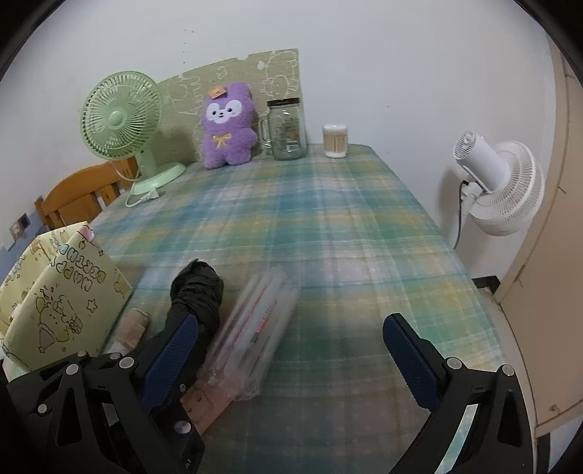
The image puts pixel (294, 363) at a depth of 0.141 m.
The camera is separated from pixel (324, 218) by 0.273 m.
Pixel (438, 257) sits 0.198 m from the camera.
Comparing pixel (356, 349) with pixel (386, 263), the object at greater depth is pixel (386, 263).
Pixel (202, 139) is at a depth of 0.547 m.
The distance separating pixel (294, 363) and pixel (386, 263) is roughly 0.126 m.
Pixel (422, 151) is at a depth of 0.526 m.
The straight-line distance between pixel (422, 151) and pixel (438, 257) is 0.501 m.
